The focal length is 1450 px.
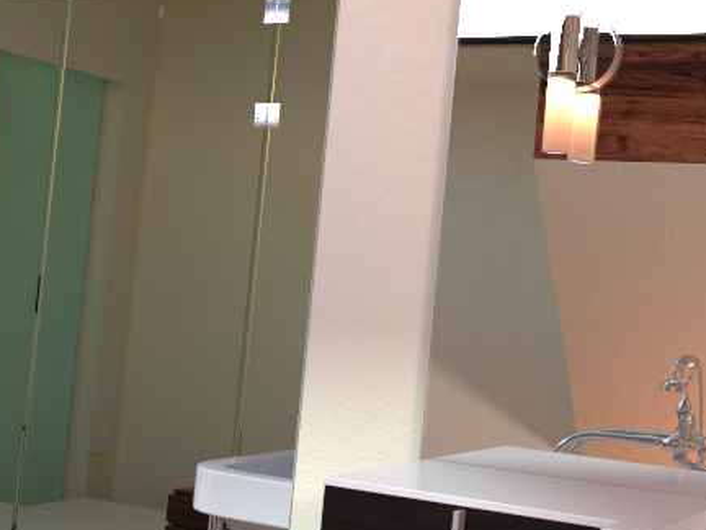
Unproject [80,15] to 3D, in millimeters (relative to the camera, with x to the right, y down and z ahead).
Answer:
(-770, -705, 4039)

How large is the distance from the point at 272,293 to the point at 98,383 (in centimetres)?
59

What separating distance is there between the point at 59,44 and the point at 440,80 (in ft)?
6.41

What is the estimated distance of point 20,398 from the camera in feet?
13.3

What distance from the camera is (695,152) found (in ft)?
7.22

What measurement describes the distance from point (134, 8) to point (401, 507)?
233 cm

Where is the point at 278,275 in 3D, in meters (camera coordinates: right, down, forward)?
(-0.19, 0.03, 3.70)

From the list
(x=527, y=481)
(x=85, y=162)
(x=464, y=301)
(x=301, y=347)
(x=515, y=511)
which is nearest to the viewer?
(x=515, y=511)

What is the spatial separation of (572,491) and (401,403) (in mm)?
384

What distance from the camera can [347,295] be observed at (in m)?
2.45

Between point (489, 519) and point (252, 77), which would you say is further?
point (252, 77)

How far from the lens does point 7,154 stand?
4.11 m

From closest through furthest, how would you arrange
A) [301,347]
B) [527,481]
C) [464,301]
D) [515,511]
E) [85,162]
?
[515,511] → [527,481] → [464,301] → [301,347] → [85,162]

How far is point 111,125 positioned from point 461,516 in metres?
2.30

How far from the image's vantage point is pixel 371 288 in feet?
7.98

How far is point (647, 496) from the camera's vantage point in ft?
7.00

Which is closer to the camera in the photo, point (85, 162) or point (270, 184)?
point (270, 184)

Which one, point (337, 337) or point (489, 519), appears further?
point (337, 337)

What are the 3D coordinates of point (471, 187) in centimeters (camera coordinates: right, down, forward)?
(19, -13, 235)

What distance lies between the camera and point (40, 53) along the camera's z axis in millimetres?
4089

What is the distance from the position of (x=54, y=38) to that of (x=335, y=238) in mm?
1900

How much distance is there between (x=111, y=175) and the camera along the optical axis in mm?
3949

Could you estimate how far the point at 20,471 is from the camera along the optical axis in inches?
159
